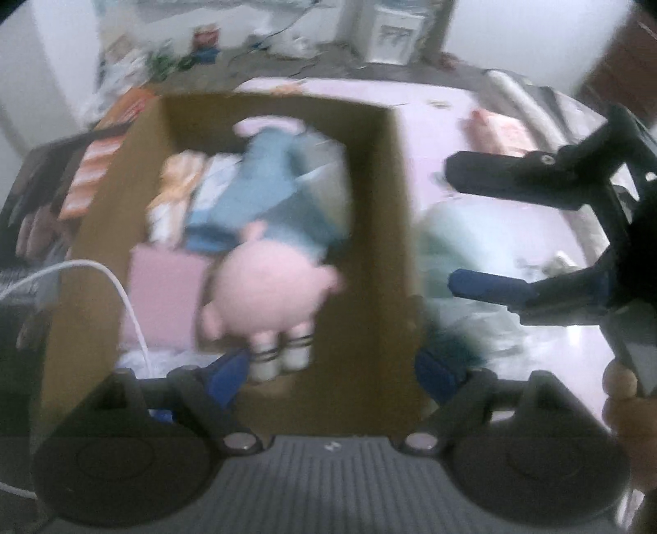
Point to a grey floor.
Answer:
(255, 54)
